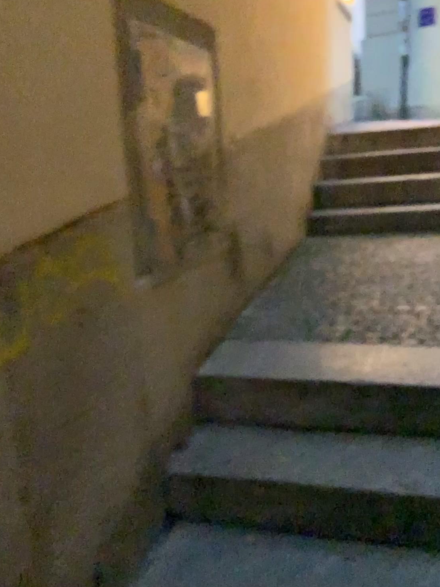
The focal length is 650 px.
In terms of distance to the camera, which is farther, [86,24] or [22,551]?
[86,24]

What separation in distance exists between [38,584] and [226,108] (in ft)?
7.12

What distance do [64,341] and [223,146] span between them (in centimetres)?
163

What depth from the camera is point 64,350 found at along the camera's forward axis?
1523 millimetres

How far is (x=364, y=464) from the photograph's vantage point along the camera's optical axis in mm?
1922

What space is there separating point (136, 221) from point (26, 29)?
2.28ft

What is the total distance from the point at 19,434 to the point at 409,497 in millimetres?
1051

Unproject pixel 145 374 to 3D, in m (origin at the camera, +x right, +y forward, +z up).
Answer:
(-0.23, 2.02, -0.25)

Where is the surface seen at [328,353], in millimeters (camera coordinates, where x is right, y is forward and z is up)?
(390, 2323, -216)

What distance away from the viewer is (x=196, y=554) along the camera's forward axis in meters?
1.83

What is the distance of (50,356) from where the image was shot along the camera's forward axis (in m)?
1.45

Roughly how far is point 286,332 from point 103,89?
1.25 meters

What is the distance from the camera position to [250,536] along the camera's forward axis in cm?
187

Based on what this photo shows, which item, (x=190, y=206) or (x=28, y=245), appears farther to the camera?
(x=190, y=206)

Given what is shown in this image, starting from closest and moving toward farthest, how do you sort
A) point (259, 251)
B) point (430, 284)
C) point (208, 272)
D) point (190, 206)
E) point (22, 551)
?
point (22, 551), point (190, 206), point (208, 272), point (430, 284), point (259, 251)

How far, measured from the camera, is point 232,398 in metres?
2.14

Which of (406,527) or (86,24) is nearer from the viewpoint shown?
(86,24)

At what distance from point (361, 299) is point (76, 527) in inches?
69.2

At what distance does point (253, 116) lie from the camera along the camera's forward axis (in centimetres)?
346

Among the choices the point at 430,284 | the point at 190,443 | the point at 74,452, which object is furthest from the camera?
the point at 430,284

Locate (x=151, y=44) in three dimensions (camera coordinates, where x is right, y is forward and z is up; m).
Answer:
(-0.21, 2.04, 0.78)

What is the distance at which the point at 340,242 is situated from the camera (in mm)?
4122

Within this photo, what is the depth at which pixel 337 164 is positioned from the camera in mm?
4972
